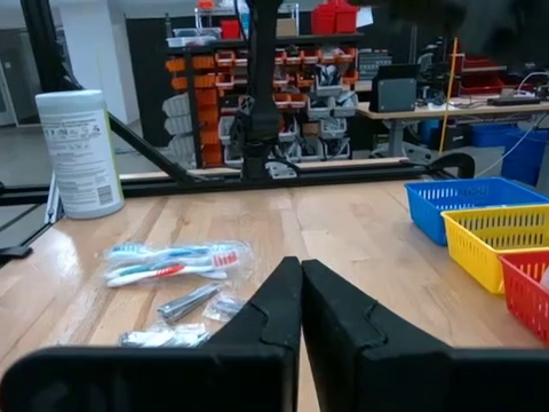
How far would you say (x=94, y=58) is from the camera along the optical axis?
4.090 m

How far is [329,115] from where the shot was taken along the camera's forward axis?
7.442 feet

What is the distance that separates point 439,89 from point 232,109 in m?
1.419

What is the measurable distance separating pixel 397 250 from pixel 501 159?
3238 mm

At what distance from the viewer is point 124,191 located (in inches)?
28.67

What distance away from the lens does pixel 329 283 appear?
0.281 feet

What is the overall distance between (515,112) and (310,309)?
9.106ft

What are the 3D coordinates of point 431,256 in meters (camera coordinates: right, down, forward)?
(0.198, 0.064, 0.471)

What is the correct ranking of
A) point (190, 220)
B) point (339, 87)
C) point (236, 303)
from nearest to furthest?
point (236, 303), point (190, 220), point (339, 87)

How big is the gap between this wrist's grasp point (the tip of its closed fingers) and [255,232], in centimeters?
45.2

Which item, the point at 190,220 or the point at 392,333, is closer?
the point at 392,333

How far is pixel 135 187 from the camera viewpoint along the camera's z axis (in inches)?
28.94

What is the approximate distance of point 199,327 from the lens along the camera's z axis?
35.4cm

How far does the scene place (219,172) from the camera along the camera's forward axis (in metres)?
0.808

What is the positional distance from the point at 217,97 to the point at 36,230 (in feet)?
6.473

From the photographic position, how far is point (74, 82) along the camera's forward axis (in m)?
0.658

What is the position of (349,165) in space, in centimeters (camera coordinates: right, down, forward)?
(16.5, -9.0, 82.3)

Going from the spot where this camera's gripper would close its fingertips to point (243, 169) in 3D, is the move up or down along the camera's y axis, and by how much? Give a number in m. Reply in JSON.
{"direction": "up", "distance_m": 0.093}

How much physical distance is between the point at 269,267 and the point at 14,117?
17.937ft

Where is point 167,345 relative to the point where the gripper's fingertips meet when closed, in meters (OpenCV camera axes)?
(-0.103, 0.106, 0.217)

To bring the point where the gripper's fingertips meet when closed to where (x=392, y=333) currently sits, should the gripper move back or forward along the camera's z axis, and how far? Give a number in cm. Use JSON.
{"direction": "back", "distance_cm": 4.7}

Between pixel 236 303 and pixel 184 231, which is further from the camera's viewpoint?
pixel 184 231

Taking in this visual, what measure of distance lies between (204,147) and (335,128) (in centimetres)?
96.3

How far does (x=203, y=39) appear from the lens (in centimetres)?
236.5

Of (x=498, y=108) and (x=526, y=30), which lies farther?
(x=498, y=108)

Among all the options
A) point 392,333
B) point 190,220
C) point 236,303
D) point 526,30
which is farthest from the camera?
point 190,220

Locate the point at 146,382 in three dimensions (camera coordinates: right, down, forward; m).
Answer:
(-0.012, 0.017, 0.035)
